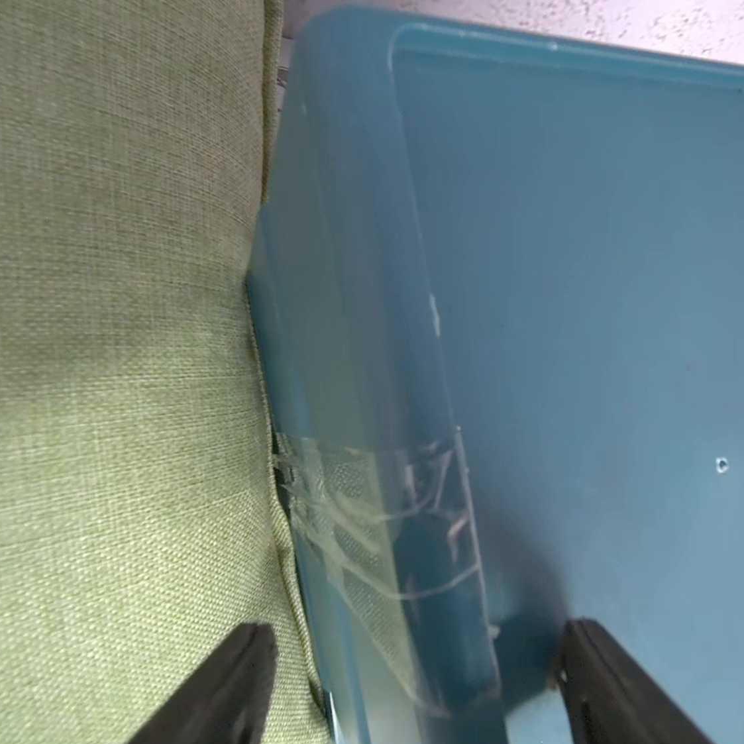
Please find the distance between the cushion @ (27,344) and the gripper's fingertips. approx. 0.143 metres
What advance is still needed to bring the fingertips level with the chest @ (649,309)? approx. 0.040 metres
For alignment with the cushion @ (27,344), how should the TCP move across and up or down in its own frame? left 0.121 metres, up 0.040 metres
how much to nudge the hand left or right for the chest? right 0.053 metres
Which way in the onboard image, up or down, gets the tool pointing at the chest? up
